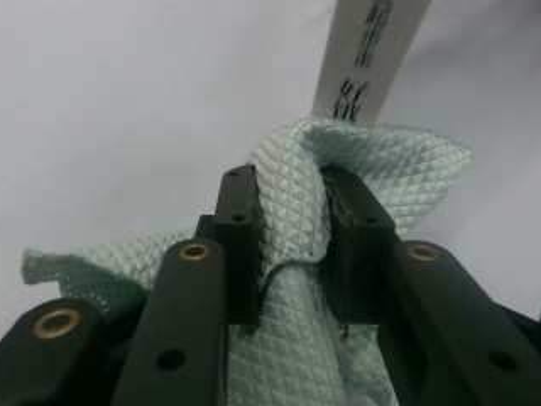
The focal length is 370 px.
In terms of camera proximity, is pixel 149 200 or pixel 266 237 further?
pixel 149 200

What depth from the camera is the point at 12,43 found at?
0.615 feet

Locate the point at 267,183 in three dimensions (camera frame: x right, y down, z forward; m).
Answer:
(-0.001, -0.005, 0.097)

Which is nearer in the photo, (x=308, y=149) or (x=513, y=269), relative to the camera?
(x=308, y=149)

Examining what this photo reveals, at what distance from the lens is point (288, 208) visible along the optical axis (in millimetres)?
89

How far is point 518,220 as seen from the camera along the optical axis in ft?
0.488

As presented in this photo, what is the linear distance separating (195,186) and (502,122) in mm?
149

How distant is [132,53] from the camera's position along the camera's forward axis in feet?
0.615

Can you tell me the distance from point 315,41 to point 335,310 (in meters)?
0.161

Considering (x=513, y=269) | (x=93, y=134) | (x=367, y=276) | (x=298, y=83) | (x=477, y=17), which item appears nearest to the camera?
(x=367, y=276)

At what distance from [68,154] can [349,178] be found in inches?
4.77

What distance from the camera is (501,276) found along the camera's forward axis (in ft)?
0.447

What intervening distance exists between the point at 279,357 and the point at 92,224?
0.311 ft

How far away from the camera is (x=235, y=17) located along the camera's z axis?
207 millimetres

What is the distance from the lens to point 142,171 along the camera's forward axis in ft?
0.495

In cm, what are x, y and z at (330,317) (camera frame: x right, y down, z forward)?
(1.4, 2.7, 8.7)

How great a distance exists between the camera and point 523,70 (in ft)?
0.647

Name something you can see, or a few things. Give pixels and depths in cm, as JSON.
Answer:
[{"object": "mint cloth", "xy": [293, 193], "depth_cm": 9.0}]
